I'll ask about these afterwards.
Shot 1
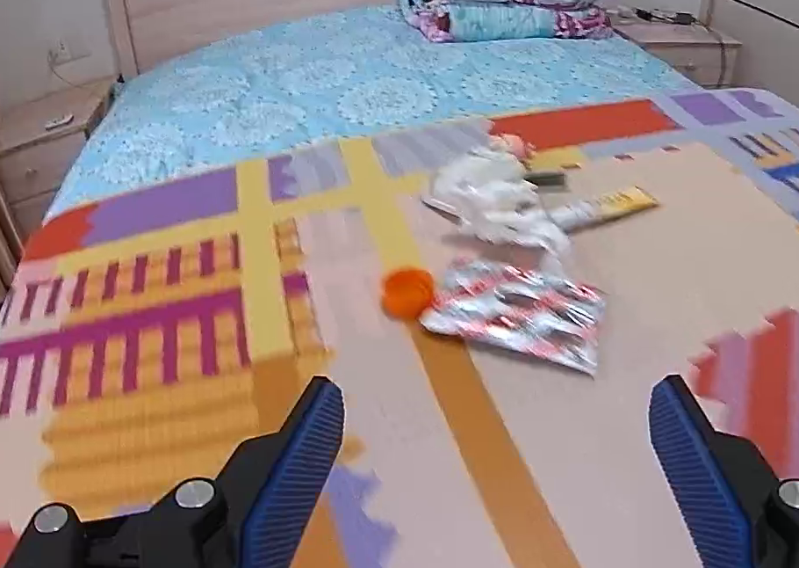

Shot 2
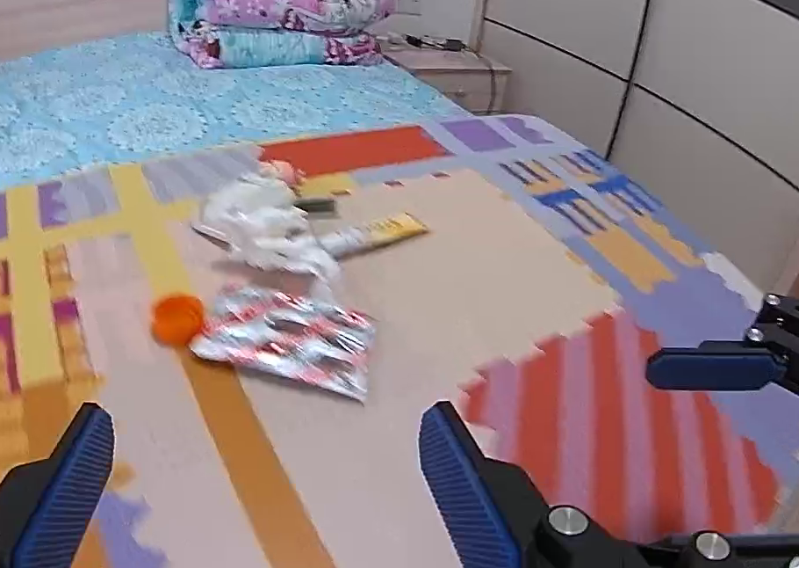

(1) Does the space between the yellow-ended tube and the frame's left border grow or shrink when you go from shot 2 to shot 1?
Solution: Grow.
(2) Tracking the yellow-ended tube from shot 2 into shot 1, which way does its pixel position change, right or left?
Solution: Right.
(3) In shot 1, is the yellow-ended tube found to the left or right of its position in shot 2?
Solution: Right.
